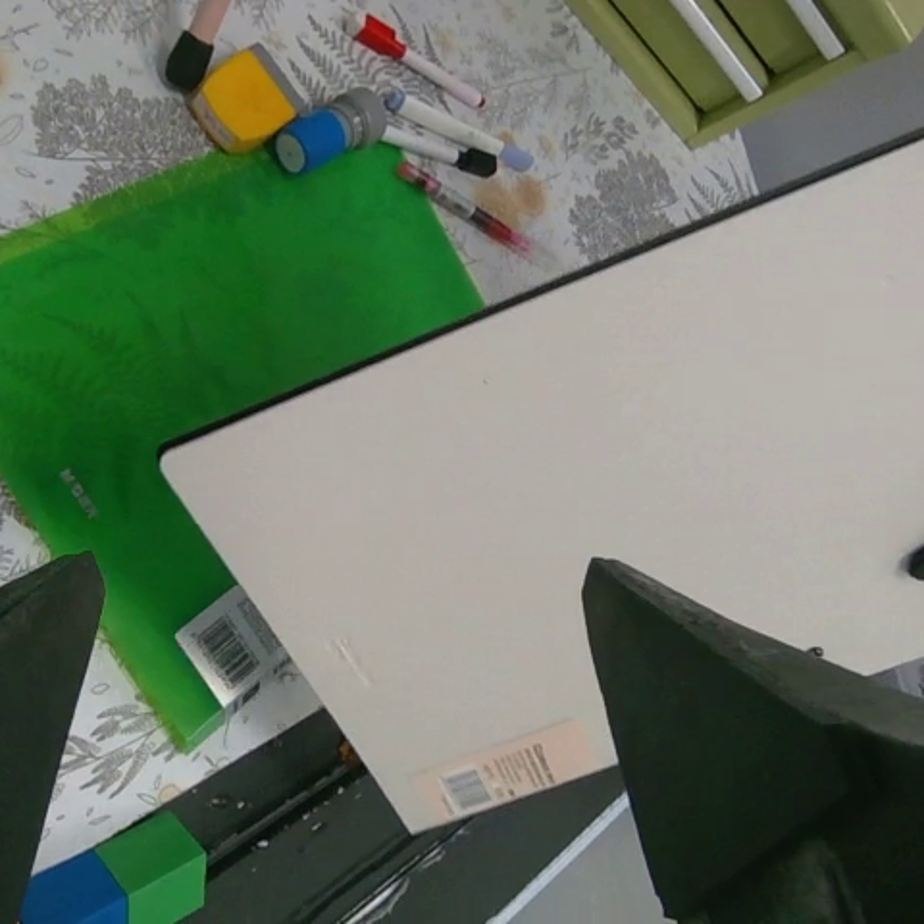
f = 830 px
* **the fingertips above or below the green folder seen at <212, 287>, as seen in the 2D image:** Below.
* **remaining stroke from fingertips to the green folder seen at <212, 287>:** 0.269 m.
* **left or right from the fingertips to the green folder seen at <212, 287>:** Left.
